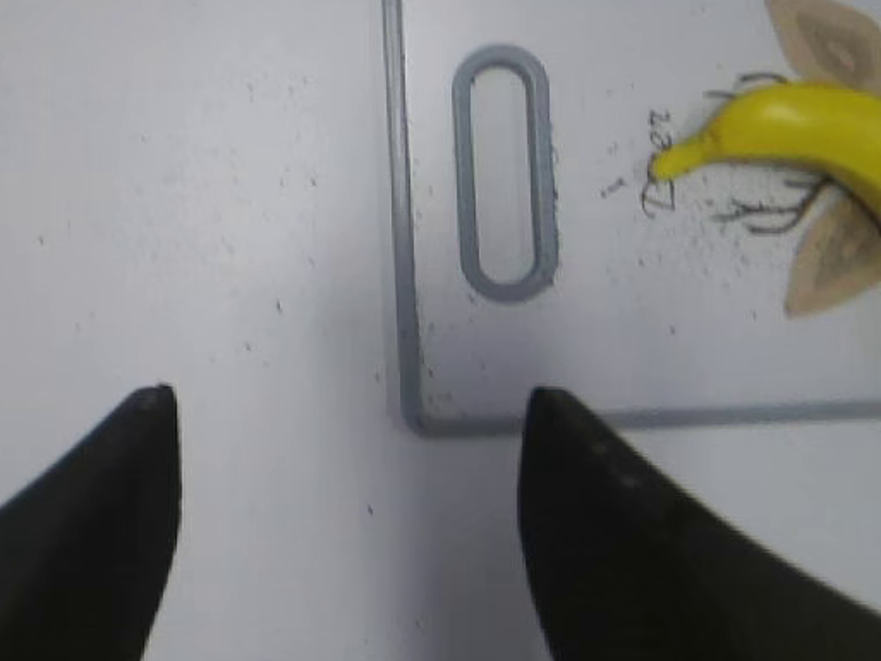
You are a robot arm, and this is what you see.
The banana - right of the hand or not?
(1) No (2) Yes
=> 2
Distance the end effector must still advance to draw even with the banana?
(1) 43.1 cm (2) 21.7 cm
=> 2
